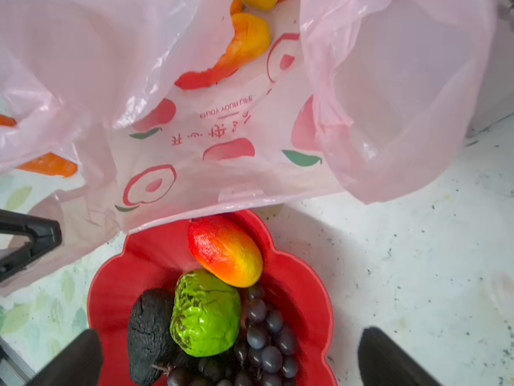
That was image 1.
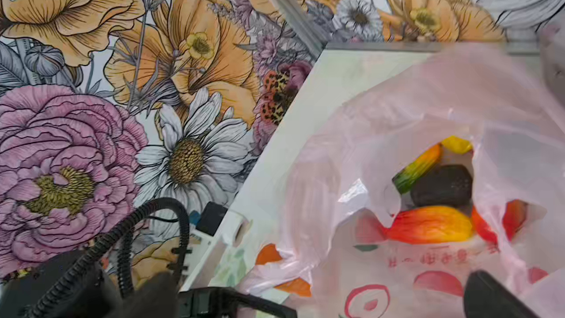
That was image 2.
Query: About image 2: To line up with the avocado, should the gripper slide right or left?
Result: right
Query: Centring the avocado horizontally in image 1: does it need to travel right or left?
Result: right
